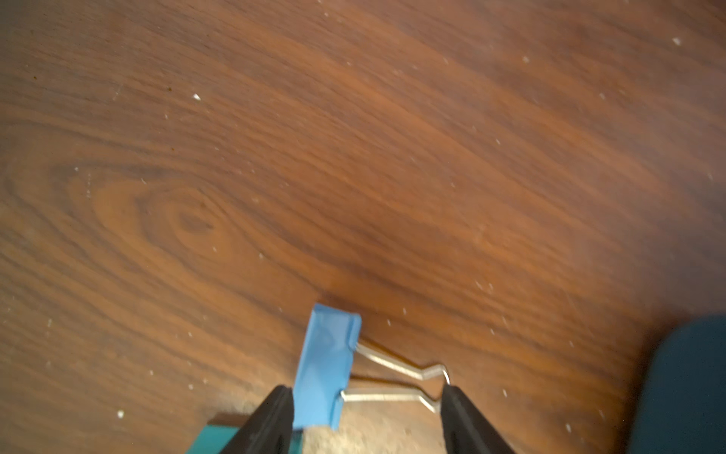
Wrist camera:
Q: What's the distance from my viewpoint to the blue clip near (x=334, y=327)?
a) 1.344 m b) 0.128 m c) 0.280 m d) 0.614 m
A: b
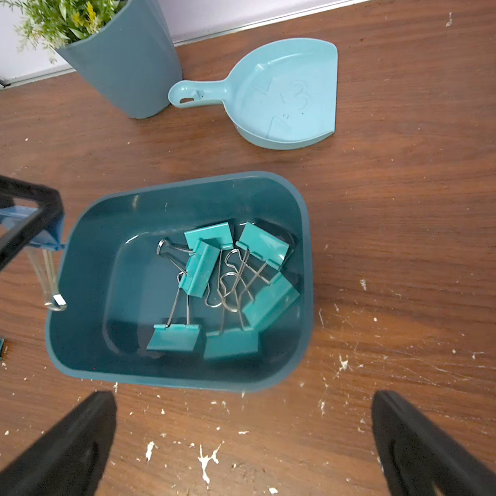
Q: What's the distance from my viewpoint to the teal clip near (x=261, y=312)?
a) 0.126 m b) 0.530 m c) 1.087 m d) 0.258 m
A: d
